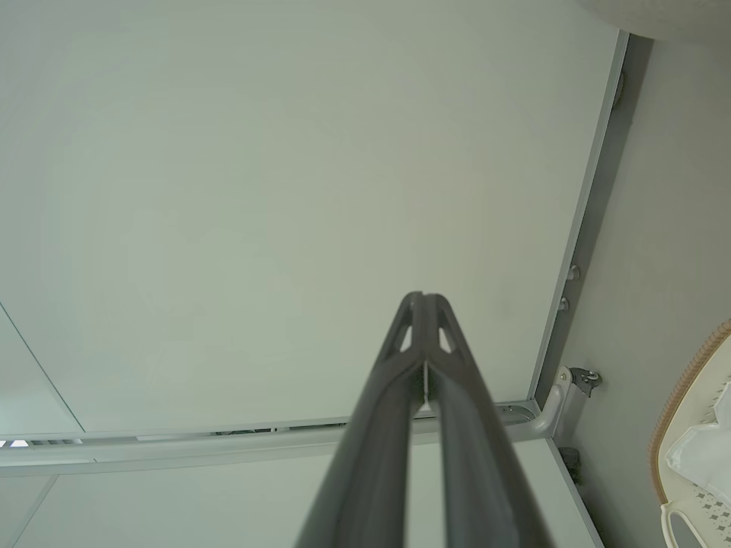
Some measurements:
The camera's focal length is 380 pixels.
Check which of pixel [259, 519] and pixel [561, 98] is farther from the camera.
pixel [259, 519]
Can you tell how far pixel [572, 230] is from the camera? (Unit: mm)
approximately 717 mm
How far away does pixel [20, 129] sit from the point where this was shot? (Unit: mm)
approximately 652 mm
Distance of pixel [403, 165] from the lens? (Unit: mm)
approximately 665 mm
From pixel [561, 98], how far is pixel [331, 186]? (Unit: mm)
approximately 429 mm
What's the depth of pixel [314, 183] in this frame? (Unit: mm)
approximately 687 mm
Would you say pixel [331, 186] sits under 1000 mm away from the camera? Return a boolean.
true
